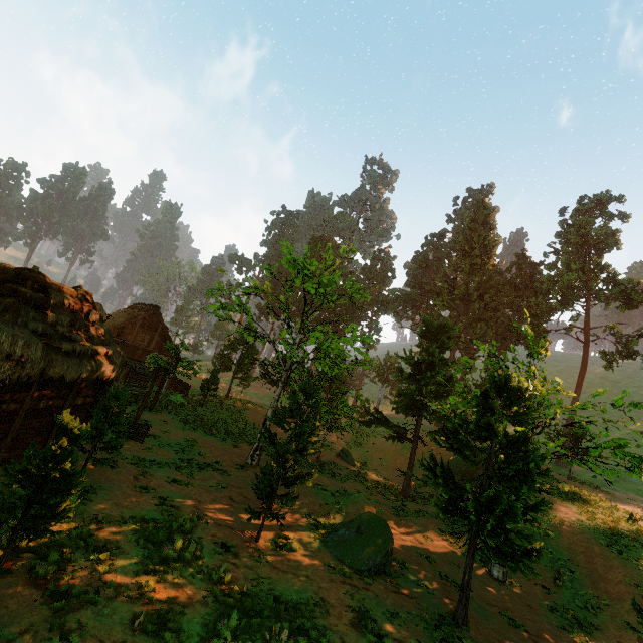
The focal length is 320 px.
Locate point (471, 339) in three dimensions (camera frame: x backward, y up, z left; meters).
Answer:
(-39.38, -2.15, -18.40)

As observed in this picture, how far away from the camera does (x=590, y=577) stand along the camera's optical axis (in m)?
15.5

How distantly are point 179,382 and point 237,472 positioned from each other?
754 inches

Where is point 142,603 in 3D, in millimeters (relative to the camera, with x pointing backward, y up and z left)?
(-7598, -6660, 4238)

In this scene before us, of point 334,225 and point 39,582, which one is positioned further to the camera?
point 334,225

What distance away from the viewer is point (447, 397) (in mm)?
24859

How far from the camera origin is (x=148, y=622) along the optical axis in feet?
23.3

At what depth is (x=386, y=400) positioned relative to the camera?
215 ft

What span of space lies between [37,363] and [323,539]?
1248cm

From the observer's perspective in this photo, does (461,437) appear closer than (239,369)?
Yes

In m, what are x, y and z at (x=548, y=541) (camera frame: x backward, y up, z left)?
(-17.66, -12.06, -12.44)

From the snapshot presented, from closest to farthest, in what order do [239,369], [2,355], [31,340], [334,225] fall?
[2,355]
[31,340]
[239,369]
[334,225]

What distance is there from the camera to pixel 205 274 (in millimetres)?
78062

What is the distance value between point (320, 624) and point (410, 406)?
16.0m

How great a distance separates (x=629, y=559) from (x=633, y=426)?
4395 centimetres

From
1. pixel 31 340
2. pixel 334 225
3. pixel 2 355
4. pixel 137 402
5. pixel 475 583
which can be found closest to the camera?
pixel 2 355

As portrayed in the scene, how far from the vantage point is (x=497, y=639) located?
1052cm

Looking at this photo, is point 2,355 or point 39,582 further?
point 2,355

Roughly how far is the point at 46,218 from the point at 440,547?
100m

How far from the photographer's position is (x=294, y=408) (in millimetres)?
15094

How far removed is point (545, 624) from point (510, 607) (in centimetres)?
120

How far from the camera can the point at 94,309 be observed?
14602 millimetres

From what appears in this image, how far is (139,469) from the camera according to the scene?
48.5 feet
